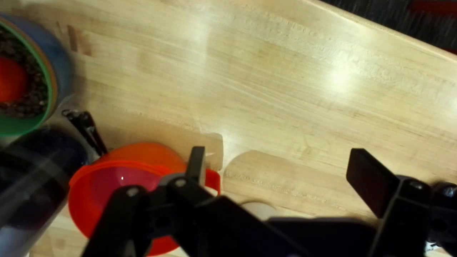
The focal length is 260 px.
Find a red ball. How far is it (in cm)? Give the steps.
Pixel: (12, 80)
Edges: (13, 60), (13, 100)
Span in pixels = 100 - 60 = 40 px
Real span: about 3.8 cm
Depth = focal length * real span / span in pixels = 260 * 3.8 / 40 = 24.7 cm
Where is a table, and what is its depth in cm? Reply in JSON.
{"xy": [271, 89], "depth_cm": 30.1}
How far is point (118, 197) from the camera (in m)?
0.101
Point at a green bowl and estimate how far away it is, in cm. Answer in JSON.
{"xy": [16, 125], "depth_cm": 27.6}
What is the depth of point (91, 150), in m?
0.337
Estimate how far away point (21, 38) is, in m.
0.221
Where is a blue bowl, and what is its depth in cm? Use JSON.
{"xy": [64, 67], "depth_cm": 26.9}
